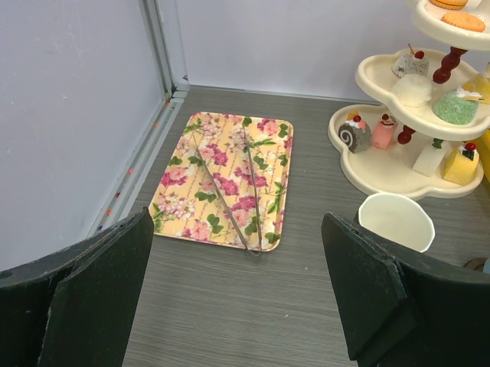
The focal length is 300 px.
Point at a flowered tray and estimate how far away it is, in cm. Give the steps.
Location: (186, 208)
Edges: (164, 171), (287, 187)
Apparent size = √((287 − 164)² + (187 − 171)²) = 124 px
Real size ≈ 21.8 cm
Distance = focal length × real size ÷ apparent size = 300 × 21.8 ÷ 124 = 52.7 cm
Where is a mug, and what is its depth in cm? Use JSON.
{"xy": [392, 215], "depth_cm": 37.1}
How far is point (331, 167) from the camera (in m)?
0.550
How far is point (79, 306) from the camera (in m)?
0.082
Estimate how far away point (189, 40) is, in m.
0.665
